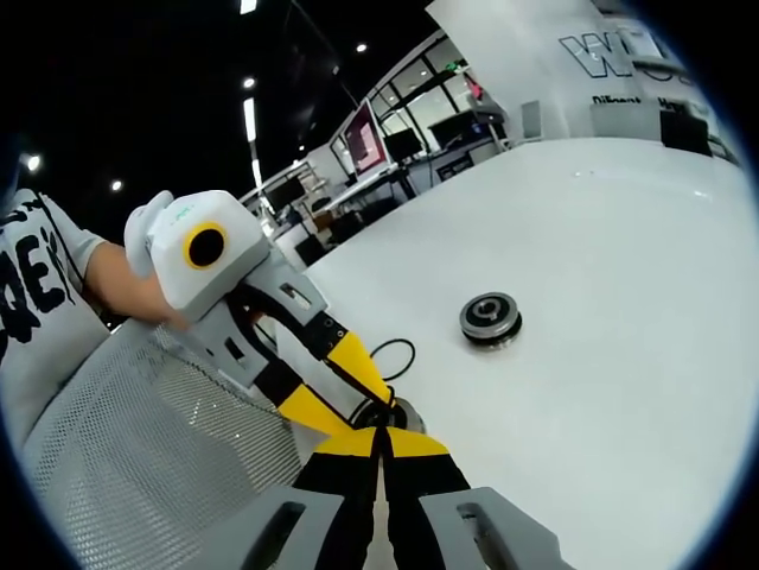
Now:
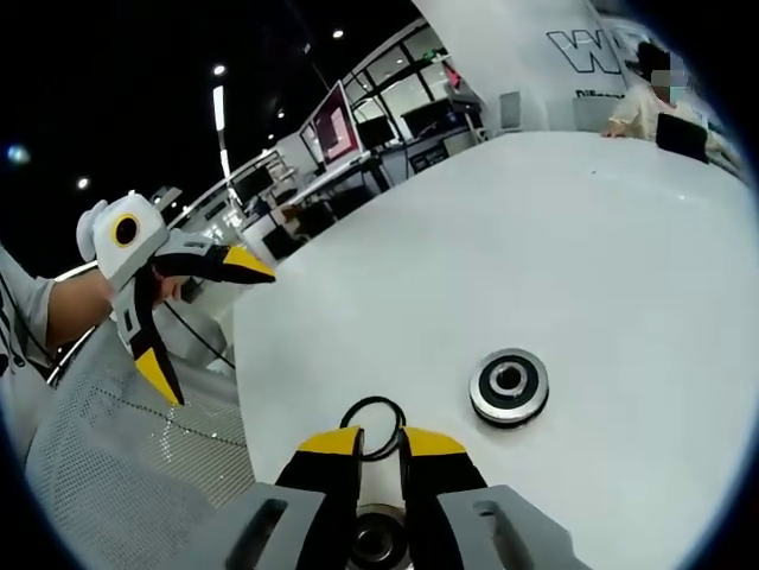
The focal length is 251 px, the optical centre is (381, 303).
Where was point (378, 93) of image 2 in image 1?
[405, 105]
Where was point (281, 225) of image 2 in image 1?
[313, 234]
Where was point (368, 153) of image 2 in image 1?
[395, 165]
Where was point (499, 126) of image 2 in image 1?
[522, 136]
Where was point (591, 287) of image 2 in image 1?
[567, 258]
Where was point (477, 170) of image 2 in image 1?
[492, 178]
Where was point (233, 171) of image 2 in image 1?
[264, 181]
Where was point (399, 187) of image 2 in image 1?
[424, 194]
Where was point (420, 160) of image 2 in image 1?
[447, 171]
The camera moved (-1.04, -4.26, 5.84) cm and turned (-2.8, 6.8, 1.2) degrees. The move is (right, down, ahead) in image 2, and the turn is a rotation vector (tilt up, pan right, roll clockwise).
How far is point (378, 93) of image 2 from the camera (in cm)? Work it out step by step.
In image 1: (405, 105)
Lens distortion: too large to triangulate
Depth ≈ 302.6 cm
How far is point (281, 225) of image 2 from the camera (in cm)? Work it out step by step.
In image 1: (313, 234)
Lens distortion: too large to triangulate
Depth ≈ 356.3 cm
